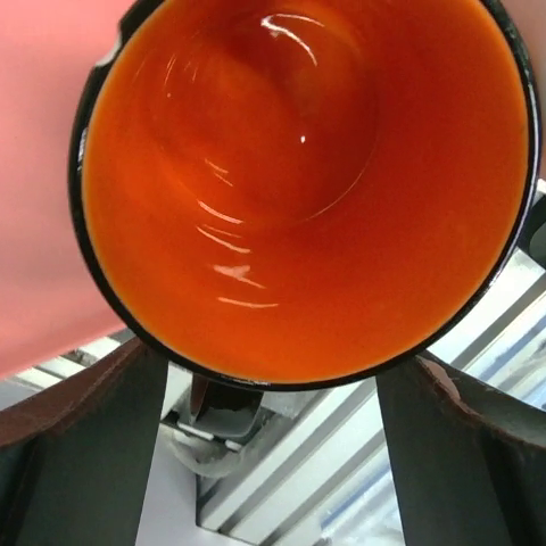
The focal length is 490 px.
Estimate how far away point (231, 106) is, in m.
0.143
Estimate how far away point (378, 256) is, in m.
0.117
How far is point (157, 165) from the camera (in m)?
0.128
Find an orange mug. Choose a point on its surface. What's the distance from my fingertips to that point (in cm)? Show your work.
Where the fingertips would meet: pixel (269, 336), depth ~ 14.9 cm
Orange mug: pixel (306, 135), depth ~ 14.7 cm
Ahead = object depth - fingertip depth = 14.7 - 14.9 = -0.2 cm
Right of the fingertips ~ 1.1 cm
Down from the fingertips ~ -6.0 cm
Straight-line distance = sqrt(ahead**2 + right**2 + down**2) = sqrt((-0.2)**2 + 1.1**2 + (-6.0)**2) = 6.1 cm
